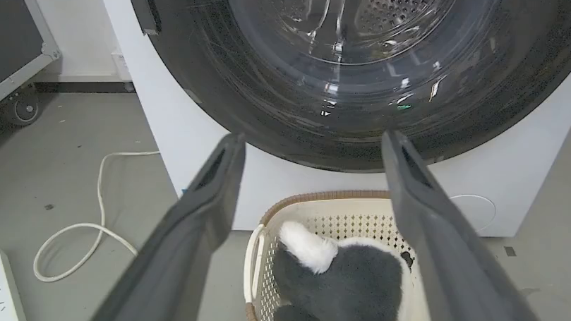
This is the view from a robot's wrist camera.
depth reading for the spot at pixel (304,29) - 43.9 centimetres
range offset the spot at pixel (70,143) behind the spot at pixel (491,41) - 65.9 centimetres
the spot at pixel (279,44) distance from lens - 44.3 centimetres
